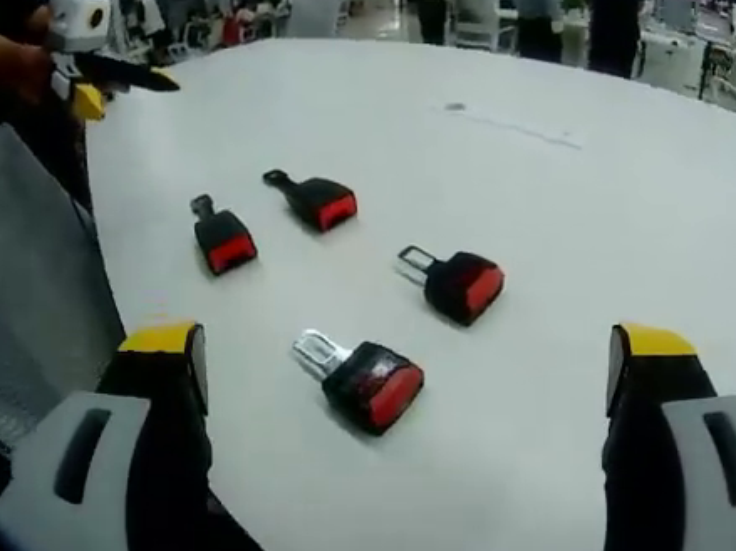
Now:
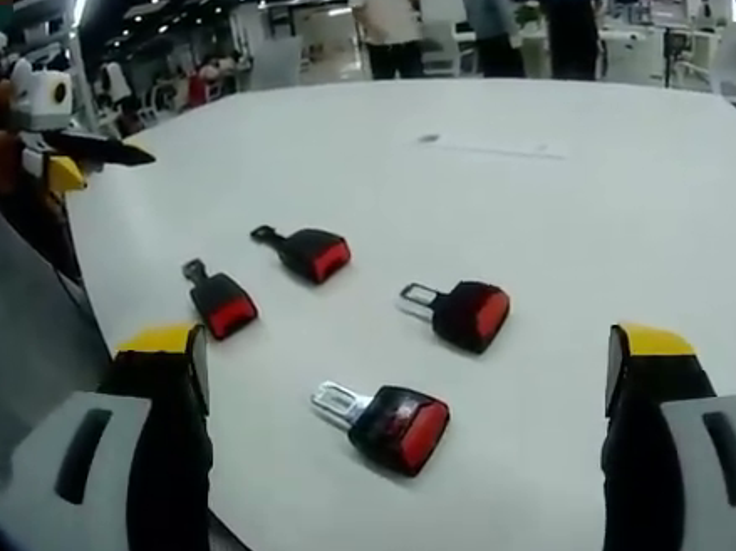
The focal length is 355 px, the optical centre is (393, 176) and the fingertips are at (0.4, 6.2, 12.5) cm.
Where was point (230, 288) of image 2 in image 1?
[234, 226]
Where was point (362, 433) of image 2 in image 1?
[336, 386]
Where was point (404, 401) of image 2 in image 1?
[381, 359]
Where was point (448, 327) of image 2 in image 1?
[439, 295]
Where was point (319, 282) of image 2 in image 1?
[322, 231]
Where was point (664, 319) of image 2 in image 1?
[659, 322]
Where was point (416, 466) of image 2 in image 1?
[383, 426]
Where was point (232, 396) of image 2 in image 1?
[220, 332]
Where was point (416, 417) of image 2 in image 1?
[390, 378]
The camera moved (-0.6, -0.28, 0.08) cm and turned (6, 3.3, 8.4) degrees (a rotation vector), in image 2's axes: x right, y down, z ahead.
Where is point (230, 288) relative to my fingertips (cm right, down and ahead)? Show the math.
Same point in image 1: (234, 226)
Lens distortion: too large to triangulate
Estimated depth ≈ 30.1 cm
Right of the camera ≈ -15.6 cm
Down from the camera ≈ 10.8 cm
From the fingertips = (right, down, depth) - fingertips = (-15.6, 10.8, 30.1) - (0.4, 6.2, 12.5) = (-16.0, 4.6, 17.6) cm
Would closing now pinch that exact spot? no
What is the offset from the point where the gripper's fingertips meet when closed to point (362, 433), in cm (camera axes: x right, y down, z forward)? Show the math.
Same point in image 1: (336, 386)
Lens distortion: too large to triangulate
Estimated depth ≈ 16.6 cm
Right of the camera ≈ -1.8 cm
Down from the camera ≈ 15.0 cm
From the fingertips = (right, down, depth) - fingertips = (-1.8, 15.0, 16.6) - (0.4, 6.2, 12.5) = (-2.2, 8.8, 4.1) cm
Would closing now pinch that exact spot? no
